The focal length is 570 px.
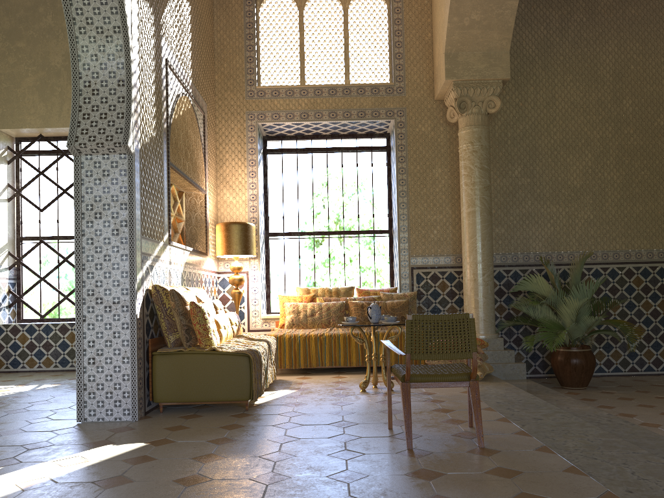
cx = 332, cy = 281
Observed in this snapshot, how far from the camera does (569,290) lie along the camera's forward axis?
10903 millimetres

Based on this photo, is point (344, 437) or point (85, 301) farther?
point (85, 301)

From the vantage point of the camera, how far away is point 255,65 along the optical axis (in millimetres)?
11771

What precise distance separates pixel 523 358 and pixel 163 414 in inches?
296

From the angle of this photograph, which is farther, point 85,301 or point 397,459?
point 85,301

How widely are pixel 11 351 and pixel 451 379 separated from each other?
9.86 meters

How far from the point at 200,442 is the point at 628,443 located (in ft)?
13.1

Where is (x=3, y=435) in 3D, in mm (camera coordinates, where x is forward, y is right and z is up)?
(6082, -3479, -1635)

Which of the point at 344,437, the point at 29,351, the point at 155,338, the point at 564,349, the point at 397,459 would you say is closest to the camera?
the point at 397,459

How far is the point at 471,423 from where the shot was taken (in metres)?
5.92

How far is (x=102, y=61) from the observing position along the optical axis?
21.9 ft

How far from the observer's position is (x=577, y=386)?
10.1 metres

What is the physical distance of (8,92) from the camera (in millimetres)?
11767

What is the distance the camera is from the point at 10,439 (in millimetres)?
5890

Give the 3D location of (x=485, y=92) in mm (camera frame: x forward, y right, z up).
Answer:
(10726, 2865, 3525)

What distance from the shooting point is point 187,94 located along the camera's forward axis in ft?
30.7

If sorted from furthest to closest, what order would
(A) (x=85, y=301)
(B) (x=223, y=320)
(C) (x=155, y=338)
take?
(B) (x=223, y=320)
(C) (x=155, y=338)
(A) (x=85, y=301)

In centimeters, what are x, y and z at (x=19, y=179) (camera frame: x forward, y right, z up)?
(1232, -672, 218)

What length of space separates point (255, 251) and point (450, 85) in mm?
4870

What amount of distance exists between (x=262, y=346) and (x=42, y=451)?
3260mm

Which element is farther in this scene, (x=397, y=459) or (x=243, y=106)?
(x=243, y=106)

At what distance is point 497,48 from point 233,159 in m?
5.49

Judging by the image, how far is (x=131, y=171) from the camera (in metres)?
6.67
